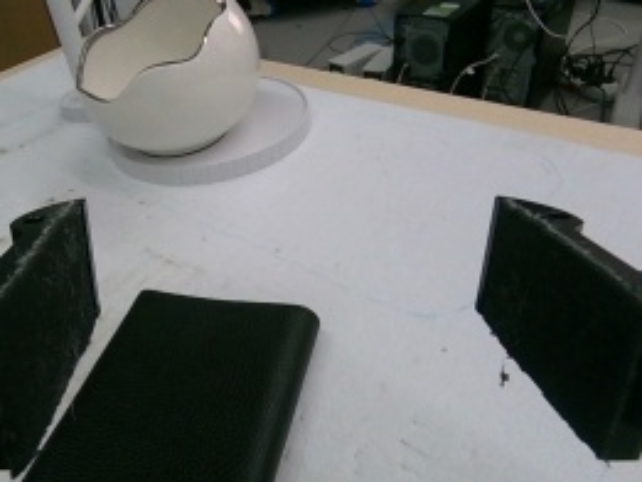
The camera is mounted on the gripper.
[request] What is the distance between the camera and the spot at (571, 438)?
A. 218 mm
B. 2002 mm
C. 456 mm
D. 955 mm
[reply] A.
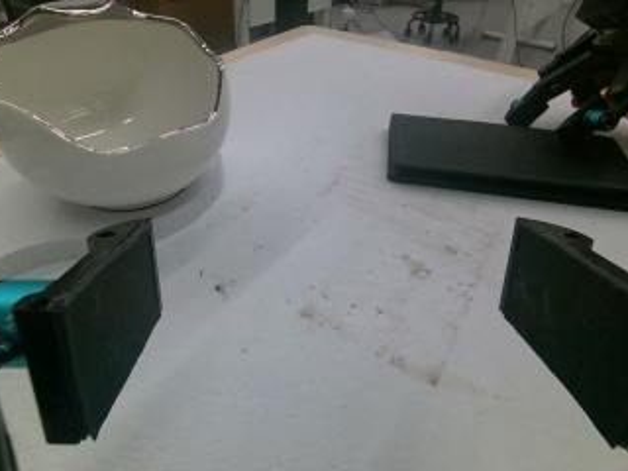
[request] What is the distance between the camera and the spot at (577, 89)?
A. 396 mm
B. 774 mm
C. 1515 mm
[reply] A.
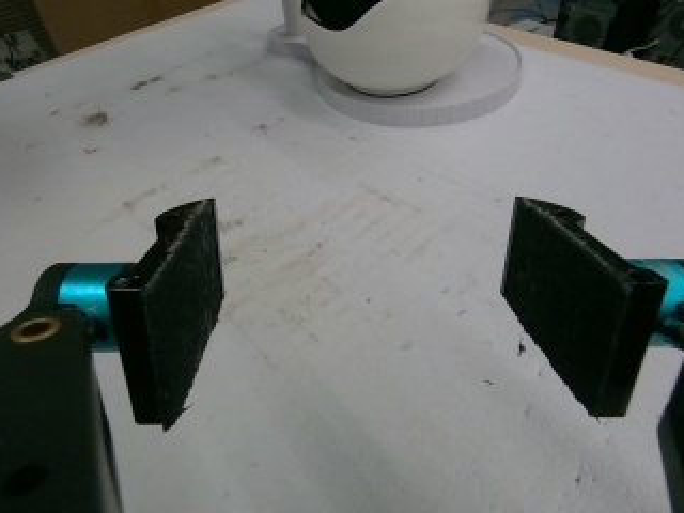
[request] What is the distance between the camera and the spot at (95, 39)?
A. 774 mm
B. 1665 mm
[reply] B.
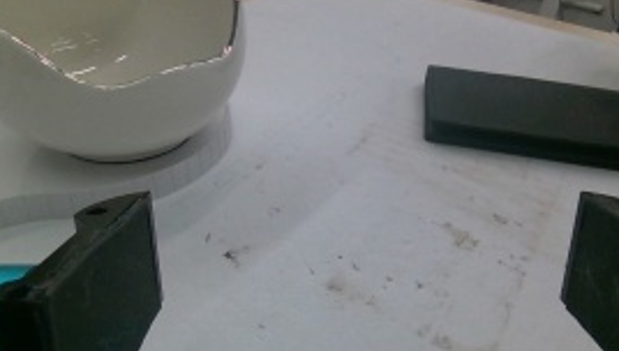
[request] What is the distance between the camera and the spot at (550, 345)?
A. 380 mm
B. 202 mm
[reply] B.
